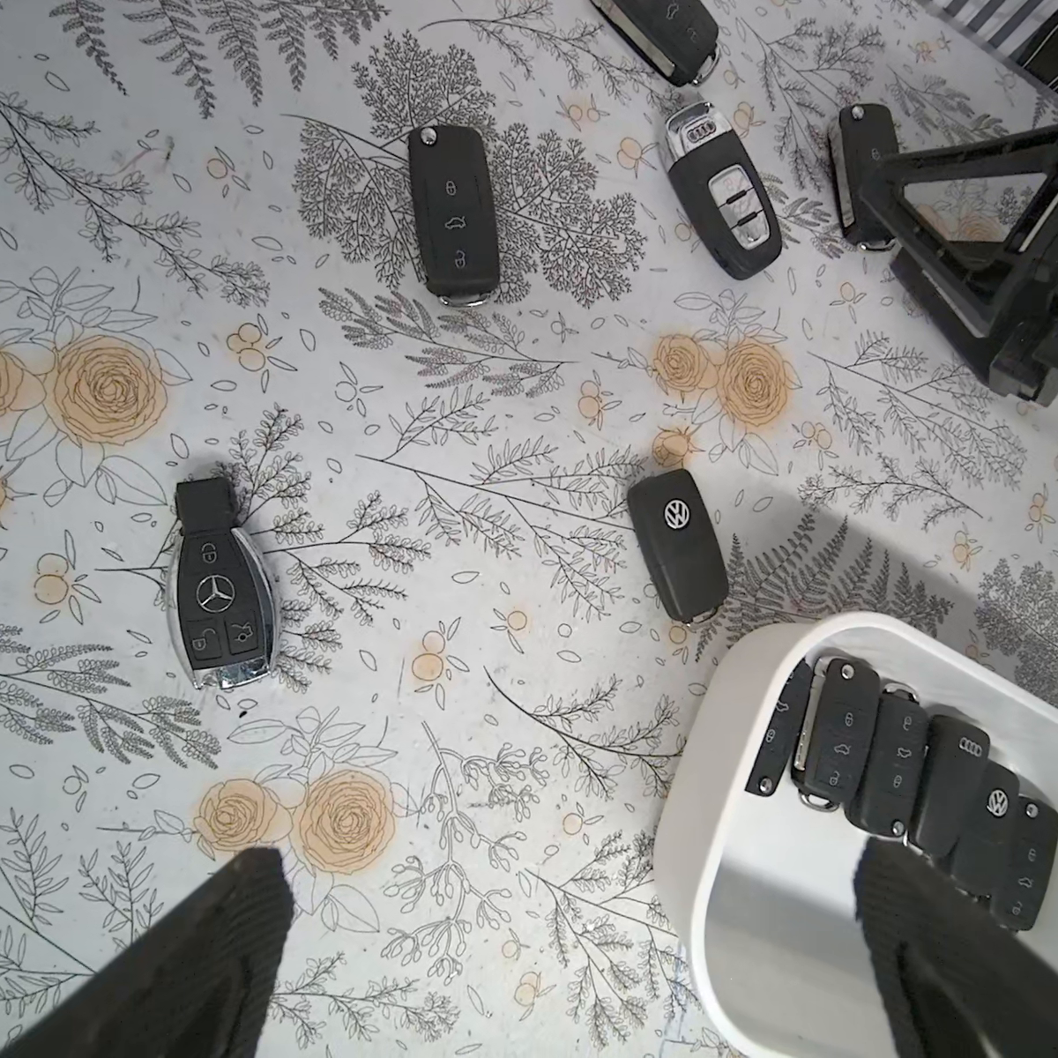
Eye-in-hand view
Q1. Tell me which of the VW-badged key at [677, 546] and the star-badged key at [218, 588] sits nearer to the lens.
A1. The star-badged key.

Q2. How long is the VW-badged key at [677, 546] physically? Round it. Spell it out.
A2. Seven centimetres.

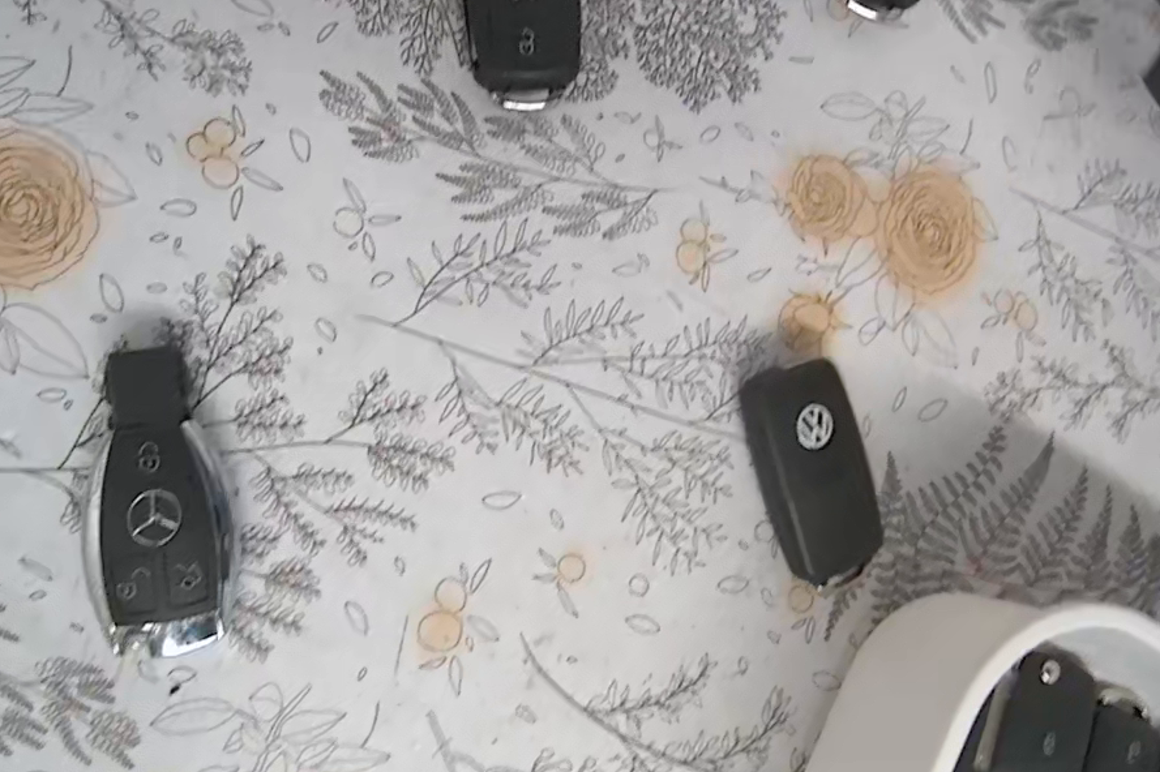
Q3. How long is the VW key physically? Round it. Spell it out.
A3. Seven centimetres.

